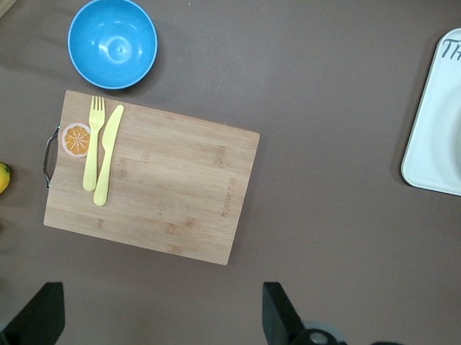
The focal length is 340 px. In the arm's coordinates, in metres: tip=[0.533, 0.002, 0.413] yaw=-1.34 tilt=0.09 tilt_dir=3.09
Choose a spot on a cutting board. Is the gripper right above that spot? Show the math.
Cutting board: at (181, 169)
Spot straight below the gripper: (185, 157)
Offset right in the picture ≈ -0.007 m
Offset up in the picture ≈ -0.018 m
Picture right, in the arm's axes = (cos(yaw), sin(yaw)) = (cos(-1.34), sin(-1.34)) = (0.229, -0.973)
Picture up, in the arm's axes = (-sin(yaw), cos(yaw)) = (0.973, 0.229)
Move = offset right × picture right + offset up × picture up = -0.007 × (0.229, -0.973) + (-0.018) × (0.973, 0.229) = (-0.019, 0.003) m
New position = tip + move = (0.533, 0.002) + (-0.019, 0.003) = (0.514, 0.005) m
Distance to move = √((-0.019)² + 0.003²) = 0.019 m
Lined up (within 0.02 m)? 0.019 < 0.02, so yes
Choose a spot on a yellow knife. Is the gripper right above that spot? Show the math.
Yellow knife: at (110, 134)
Spot straight below the gripper: (185, 157)
Offset right in the picture ≈ -0.123 m
Offset up in the picture ≈ 0.042 m
Picture right, in the arm's axes = (cos(yaw), sin(yaw)) = (cos(-1.34), sin(-1.34)) = (0.229, -0.973)
Picture up, in the arm's axes = (-sin(yaw), cos(yaw)) = (0.973, 0.229)
Move = offset right × picture right + offset up × picture up = -0.123 × (0.229, -0.973) + 0.042 × (0.973, 0.229) = (0.013, 0.129) m
New position = tip + move = (0.533, 0.002) + (0.013, 0.129) = (0.546, 0.131) m
Distance to move = √(0.013² + 0.129²) = 0.130 m
Lined up (within 0.02 m)? 0.130 ≥ 0.02, so no
